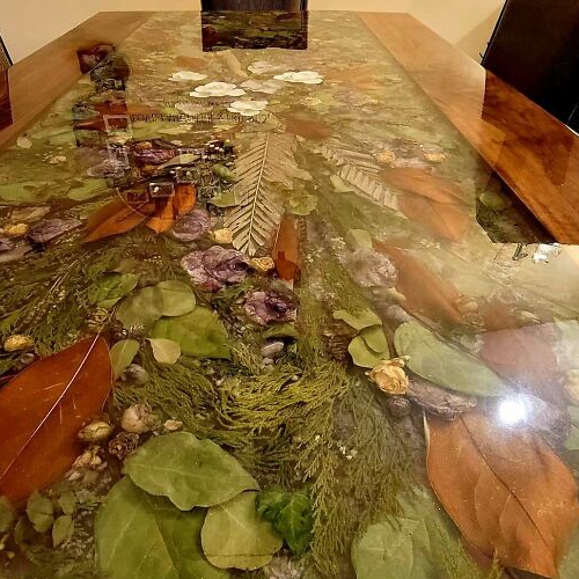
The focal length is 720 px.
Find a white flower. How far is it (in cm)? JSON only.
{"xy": [217, 90], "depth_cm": 108.8}
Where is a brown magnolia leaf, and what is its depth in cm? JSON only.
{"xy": [504, 491], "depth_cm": 46.6}
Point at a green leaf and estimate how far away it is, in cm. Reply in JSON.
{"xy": [160, 566], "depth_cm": 43.5}
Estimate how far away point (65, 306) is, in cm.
61.7
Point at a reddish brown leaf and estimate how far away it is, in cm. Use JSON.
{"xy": [44, 417], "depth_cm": 51.2}
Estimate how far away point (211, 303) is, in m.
0.618
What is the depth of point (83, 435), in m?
0.501
